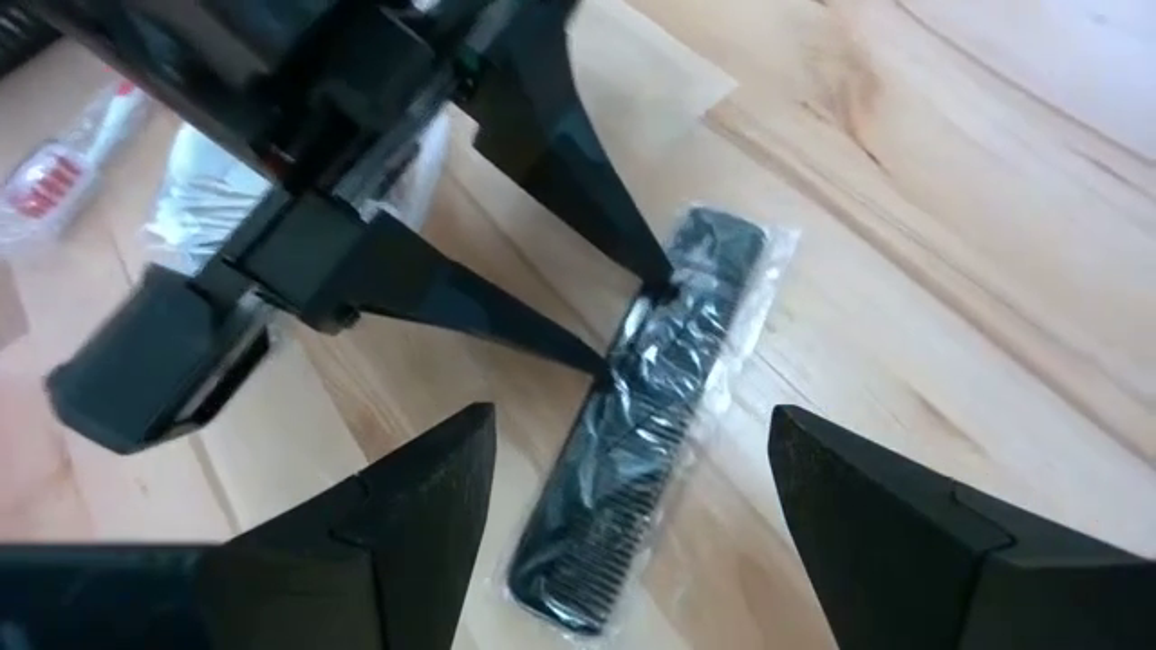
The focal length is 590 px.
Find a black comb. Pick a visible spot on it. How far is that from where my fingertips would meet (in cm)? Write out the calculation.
Where the fingertips would meet: at (635, 427), depth ≈ 10.9 cm
Black comb: at (591, 517), depth ≈ 15.8 cm
Forward = object depth − fingertip depth = 15.8 − 10.9 = 4.9 cm
Right of the fingertips ≈ -0.7 cm
Down from the fingertips ≈ 3.3 cm
Total distance = √(forward² + right² + down²) = √(4.9² + (-0.7)² + 3.3²) = 5.9 cm
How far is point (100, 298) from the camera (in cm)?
22.8
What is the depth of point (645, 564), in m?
0.15
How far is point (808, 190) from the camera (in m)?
0.18
